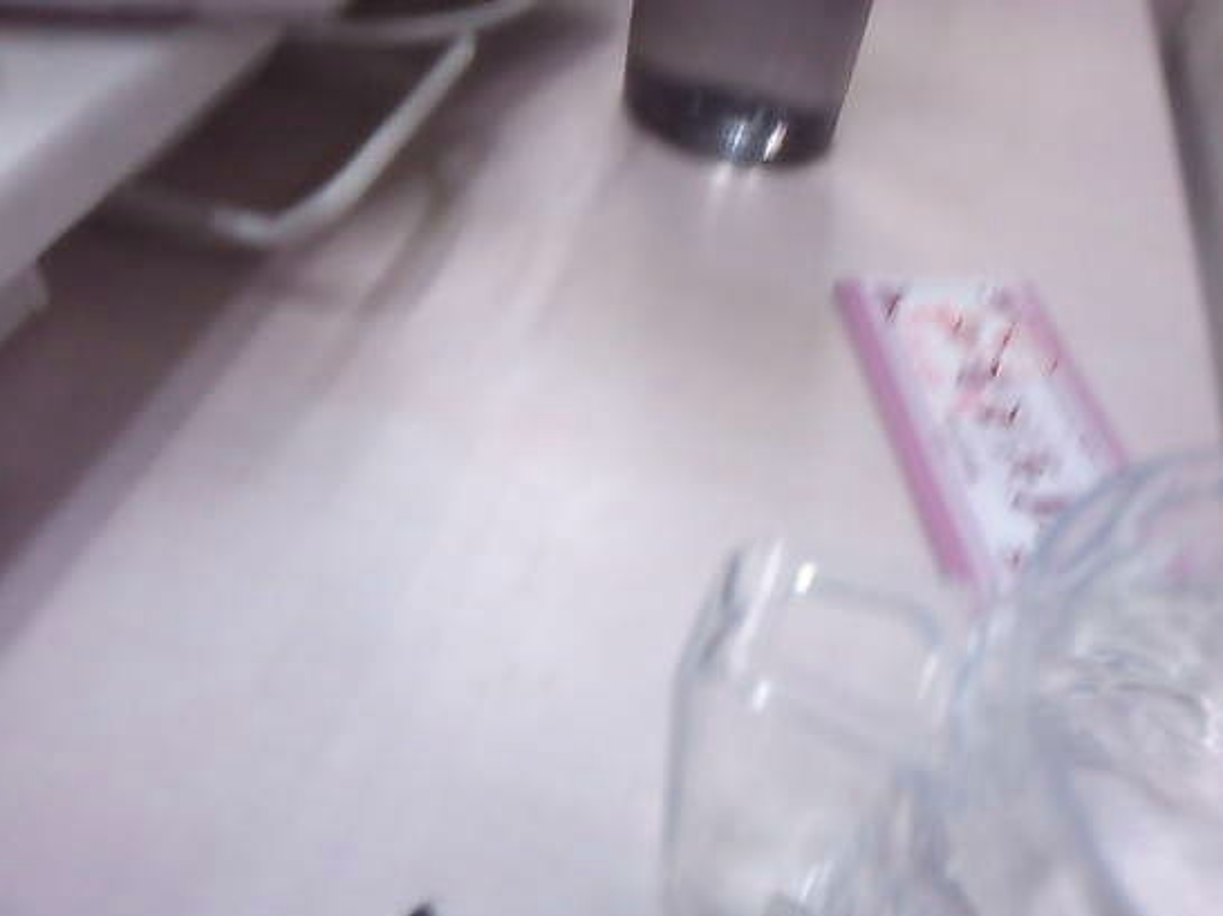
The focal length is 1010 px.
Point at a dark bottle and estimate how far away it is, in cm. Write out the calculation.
Location: (749, 77)
Endpoints: (626, 83), (850, 83)
Size in pixels = 850 − 626 = 224 px
Real size ≈ 6.9 cm
Depth = focal length × real size / size in pixels = 1010 × 6.9 / 224 = 31.1 cm
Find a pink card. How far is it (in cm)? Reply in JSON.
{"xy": [995, 413], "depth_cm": 25.9}
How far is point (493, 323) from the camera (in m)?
0.247
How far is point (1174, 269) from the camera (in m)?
0.322
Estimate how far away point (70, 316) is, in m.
0.223
